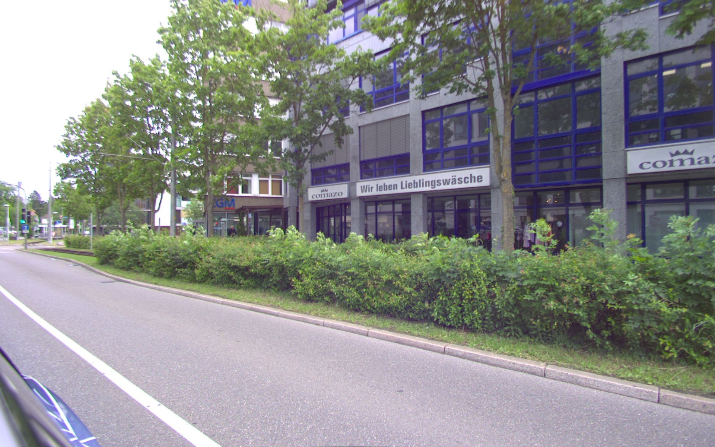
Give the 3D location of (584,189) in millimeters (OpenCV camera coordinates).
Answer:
(9637, -1317, 15428)

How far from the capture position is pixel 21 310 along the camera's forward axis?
749cm

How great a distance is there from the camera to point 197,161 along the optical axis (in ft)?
82.8

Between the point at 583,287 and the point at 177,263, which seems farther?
the point at 177,263

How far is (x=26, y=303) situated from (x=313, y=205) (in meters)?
14.9

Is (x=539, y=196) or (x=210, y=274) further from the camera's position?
(x=539, y=196)

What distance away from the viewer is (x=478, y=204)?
72.3 ft

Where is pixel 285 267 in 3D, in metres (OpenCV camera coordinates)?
(-1.46, 0.96, 8.09)

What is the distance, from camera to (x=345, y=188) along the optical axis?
19725 millimetres

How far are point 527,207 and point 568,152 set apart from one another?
3.31 m

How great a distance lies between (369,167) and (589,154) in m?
9.57

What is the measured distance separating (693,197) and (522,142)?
5.86 metres

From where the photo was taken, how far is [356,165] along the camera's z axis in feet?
63.7

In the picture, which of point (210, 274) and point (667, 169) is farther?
point (667, 169)

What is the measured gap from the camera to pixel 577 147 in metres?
13.4

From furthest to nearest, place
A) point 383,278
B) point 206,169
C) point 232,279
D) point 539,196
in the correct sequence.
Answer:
point 206,169 > point 539,196 > point 232,279 > point 383,278

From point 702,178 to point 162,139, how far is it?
2794 cm

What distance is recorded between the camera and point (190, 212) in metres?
61.4

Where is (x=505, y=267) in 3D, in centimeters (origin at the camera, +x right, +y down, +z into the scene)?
(219, 63, 530)

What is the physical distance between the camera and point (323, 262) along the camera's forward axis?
7474 mm

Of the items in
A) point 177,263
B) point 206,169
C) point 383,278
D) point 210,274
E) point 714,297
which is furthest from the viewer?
point 206,169

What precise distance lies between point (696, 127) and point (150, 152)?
101 feet

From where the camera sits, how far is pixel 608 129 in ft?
40.3
